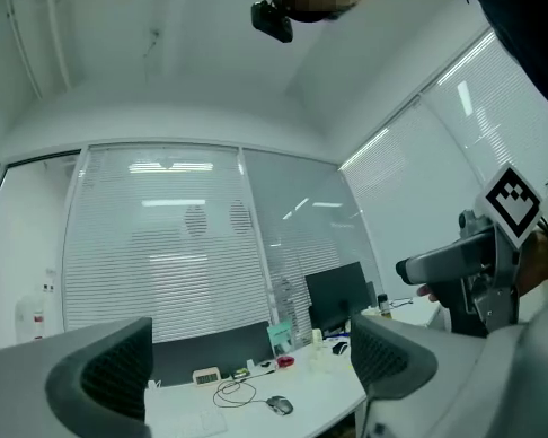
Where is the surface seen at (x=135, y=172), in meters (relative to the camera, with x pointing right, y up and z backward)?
(-0.992, 0.368, -1.007)

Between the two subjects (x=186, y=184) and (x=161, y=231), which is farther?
(x=186, y=184)

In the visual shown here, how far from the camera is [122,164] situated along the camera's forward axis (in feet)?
3.204

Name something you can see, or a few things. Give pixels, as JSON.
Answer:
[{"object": "mouse", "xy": [281, 406]}]

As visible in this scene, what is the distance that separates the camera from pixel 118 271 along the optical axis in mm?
731

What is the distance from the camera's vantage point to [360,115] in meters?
1.795

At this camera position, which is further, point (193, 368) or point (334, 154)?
point (334, 154)

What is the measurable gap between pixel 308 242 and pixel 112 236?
1.433m

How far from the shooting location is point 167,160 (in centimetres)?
115.5

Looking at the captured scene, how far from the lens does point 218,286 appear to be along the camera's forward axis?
967 millimetres

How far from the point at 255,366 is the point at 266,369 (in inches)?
3.70

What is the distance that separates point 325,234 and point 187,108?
70.32 inches

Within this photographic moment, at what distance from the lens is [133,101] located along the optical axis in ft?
3.881

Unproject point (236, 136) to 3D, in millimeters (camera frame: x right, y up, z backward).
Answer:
(-344, 792, -1523)

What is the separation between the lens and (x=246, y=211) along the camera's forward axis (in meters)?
1.280

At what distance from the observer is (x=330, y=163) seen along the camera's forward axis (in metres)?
2.068

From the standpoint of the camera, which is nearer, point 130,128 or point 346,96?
point 130,128

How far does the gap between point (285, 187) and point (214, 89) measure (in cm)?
147.3
